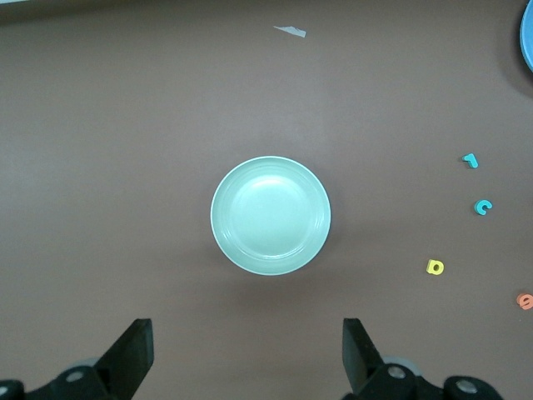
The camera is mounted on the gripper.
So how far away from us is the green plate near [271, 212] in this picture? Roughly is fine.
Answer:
0.54 m
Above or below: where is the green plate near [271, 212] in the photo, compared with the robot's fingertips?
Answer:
above
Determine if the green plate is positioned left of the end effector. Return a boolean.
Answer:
false
